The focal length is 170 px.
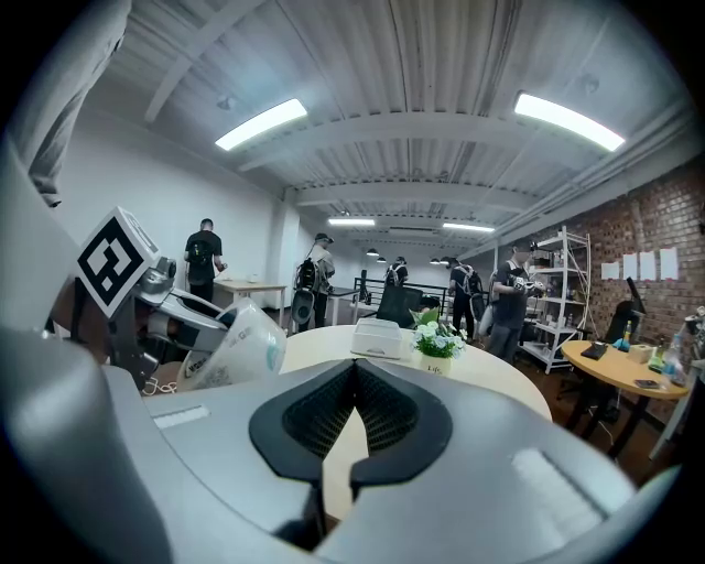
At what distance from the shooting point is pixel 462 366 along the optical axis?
0.535 metres

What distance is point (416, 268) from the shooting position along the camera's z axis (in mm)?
5156

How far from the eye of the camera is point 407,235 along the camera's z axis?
493.2 cm

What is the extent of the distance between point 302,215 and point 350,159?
2.064 meters

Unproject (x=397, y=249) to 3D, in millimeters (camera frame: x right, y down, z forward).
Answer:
(1345, -916, 5248)

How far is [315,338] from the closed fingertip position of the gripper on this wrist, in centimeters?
67.0

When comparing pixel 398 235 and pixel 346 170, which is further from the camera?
pixel 398 235

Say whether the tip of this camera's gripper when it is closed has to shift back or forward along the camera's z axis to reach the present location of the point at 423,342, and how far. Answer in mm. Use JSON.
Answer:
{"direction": "forward", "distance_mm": 375}

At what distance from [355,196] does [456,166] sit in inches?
77.72

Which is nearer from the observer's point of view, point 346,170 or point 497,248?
point 346,170

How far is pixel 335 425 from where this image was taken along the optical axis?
0.077 m

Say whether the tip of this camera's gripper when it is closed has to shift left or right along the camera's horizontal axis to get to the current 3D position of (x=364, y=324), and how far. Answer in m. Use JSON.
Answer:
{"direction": "right", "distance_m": 0.046}

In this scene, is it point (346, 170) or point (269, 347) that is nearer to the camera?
point (269, 347)

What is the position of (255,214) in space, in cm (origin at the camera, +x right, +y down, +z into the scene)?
(-201.9, -127.4, 291.5)

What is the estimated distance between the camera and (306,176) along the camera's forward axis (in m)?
3.089

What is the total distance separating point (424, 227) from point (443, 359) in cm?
468.9

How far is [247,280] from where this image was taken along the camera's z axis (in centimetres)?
265.8

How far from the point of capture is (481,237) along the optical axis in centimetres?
417.3

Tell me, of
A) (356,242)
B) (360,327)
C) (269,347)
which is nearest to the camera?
(269,347)

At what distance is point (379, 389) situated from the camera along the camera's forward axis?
7.6 centimetres

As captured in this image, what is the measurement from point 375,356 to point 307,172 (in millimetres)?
3484

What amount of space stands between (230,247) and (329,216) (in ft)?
9.813

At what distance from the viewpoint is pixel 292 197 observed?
3.574 meters

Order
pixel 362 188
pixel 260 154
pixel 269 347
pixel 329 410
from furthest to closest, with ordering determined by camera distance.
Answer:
pixel 362 188, pixel 260 154, pixel 269 347, pixel 329 410

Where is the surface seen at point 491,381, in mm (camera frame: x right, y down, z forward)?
(460, 352, 411)

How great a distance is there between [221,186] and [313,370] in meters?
3.385

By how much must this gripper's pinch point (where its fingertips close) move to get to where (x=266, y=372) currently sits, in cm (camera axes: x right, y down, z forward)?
(-6.7, 2.5, 0.9)
